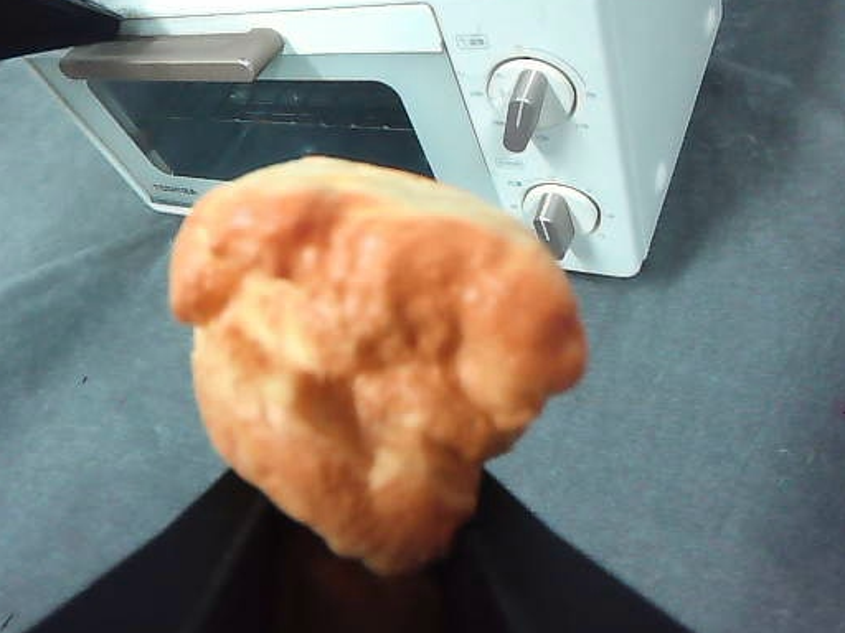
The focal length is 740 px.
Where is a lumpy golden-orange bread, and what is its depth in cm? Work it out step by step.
Location: (380, 368)
Edges: (197, 205), (505, 451)
Size in the image = sqrt((505 - 197)^2 + (451 - 205)^2) = 394 px
Physical size ≈ 4.6 cm
Distance = focal length * physical size / size in the image = 740 * 4.6 / 394 = 8.6 cm
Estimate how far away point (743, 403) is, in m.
0.354
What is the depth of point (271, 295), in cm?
8.2
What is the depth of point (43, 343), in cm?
57.4
